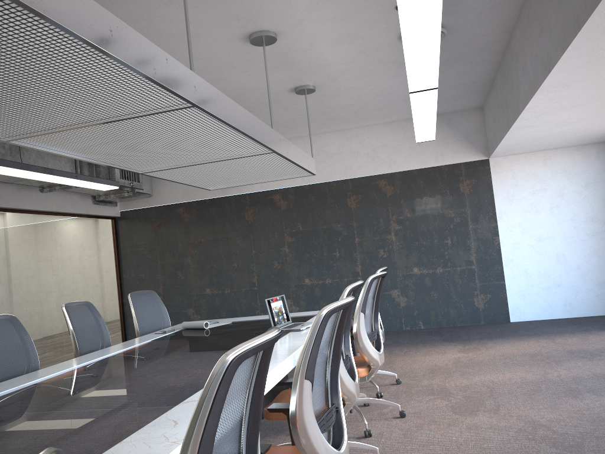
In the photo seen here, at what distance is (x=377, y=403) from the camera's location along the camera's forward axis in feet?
13.7

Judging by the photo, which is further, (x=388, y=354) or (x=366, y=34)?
(x=388, y=354)

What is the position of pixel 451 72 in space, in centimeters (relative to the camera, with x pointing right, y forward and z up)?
(179, 630, 186)

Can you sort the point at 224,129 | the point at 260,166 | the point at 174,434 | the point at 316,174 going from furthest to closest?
the point at 316,174
the point at 260,166
the point at 224,129
the point at 174,434

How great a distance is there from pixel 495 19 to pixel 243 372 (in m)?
4.58

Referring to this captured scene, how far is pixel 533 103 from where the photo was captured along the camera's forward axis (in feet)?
16.1

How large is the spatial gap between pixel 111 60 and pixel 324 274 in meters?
6.68

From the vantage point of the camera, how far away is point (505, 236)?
26.5 ft

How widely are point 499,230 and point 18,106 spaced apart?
7020mm

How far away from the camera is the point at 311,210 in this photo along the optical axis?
8.81m

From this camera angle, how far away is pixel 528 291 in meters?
7.97

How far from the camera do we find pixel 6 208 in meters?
7.15

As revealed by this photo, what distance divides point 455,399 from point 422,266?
405 cm

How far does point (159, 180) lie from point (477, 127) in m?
5.54

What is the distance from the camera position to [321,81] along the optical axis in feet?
20.0

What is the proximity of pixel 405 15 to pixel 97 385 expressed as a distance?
8.53 feet

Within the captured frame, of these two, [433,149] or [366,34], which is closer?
[366,34]

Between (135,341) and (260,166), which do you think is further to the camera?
(260,166)

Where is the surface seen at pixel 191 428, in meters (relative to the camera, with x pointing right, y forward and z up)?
(-0.26, 1.22, -0.47)

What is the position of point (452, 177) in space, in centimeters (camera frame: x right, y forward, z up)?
(238, 828, 79)

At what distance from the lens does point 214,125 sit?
11.8 feet

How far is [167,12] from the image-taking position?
407 cm

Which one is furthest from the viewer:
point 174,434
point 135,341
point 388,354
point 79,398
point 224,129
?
point 388,354
